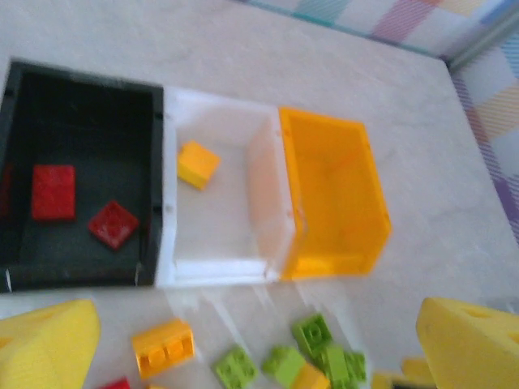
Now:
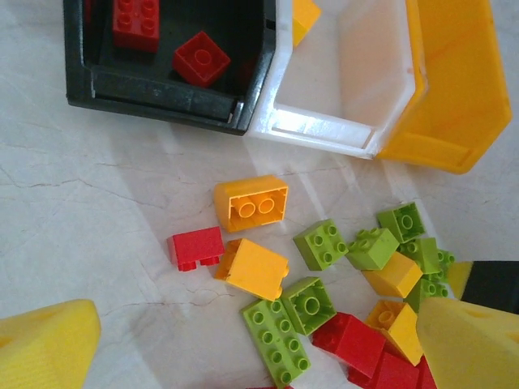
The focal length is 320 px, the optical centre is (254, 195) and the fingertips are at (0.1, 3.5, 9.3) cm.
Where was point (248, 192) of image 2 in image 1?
[154, 342]
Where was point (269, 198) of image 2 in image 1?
[177, 340]
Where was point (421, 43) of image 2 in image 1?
[298, 189]
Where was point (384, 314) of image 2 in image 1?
out of view
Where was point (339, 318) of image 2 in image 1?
out of view
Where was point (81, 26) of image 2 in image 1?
out of view
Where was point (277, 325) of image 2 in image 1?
out of view
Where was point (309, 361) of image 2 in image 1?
out of view
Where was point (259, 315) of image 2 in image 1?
out of view
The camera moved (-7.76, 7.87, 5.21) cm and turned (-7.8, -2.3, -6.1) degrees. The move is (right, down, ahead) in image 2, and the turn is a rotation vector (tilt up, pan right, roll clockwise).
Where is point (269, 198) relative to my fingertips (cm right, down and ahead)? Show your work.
Match in image 1: (177, 340)
Lens distortion: small
With the camera's turn undone = (177, 340) rotated by (7.8, 2.3, 6.1) degrees = (182, 282)
Parallax in x = 182 − 269 = -87 px
Pixels from centre = 182 − 254 = -72 px
Depth = (focal length × move right − pixels from centre × move ahead) / parallax = (320 × (-7.76) − (-72) × 5.21) / (-87) = (-2483.2 − (-375.12)) / (-87) = -2108.08 / (-87) = 24.2 cm
Right of the camera = (x − centre x) × depth / focal length = (269 − 254) × 24.2 / 320 = 1.1 cm
Down from the camera = (y − centre y) × depth / focal length = (198 − 195) × 24.2 / 320 = 0.2 cm
From the fingertips = (right, down, depth) − fingertips = (1.1, 0.2, 24.2) − (0.1, 3.5, 9.3) = (1.0, -3.3, 14.9) cm
Between the fingers? no
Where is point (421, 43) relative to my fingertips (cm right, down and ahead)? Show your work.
Match in image 1: (298, 189)
Lens distortion: small
With the camera's turn undone = (298, 189) rotated by (7.8, 2.3, 6.1) degrees = (314, 150)
Parallax in x = 314 − 421 = -107 px
Pixels from centre = 314 − 254 = 60 px
Depth = (focal length × move right − pixels from centre × move ahead) / parallax = (320 × (-7.76) − 60 × 5.21) / (-107) = (-2483.2 − 312.6) / (-107) = -2795.8 / (-107) = 26.1 cm
Right of the camera ≈ 13.8 cm
Down from the camera ≈ -12.6 cm
From the fingertips = (right, down, depth) − fingertips = (13.8, -12.6, 26.1) − (0.1, 3.5, 9.3) = (13.7, -16.1, 16.8) cm
Between the fingers? no
